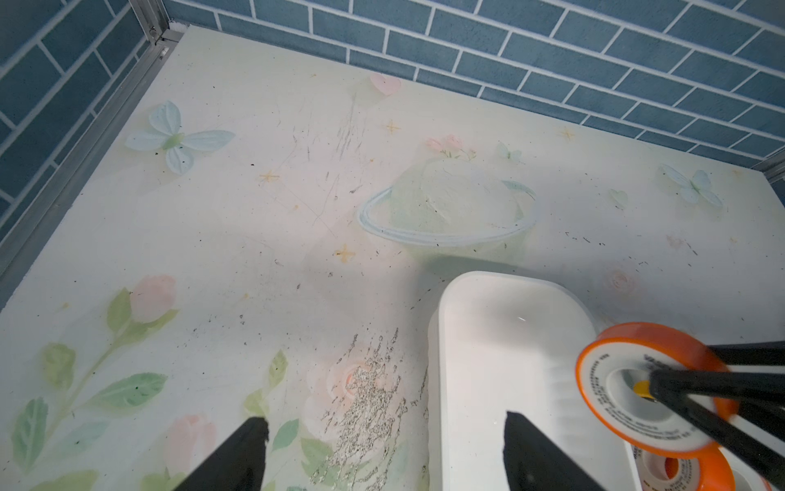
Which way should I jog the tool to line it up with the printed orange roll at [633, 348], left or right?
right
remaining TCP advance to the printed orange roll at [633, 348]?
7.5cm
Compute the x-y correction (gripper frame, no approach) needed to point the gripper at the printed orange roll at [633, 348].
right: 16.5cm, then down: 4.1cm
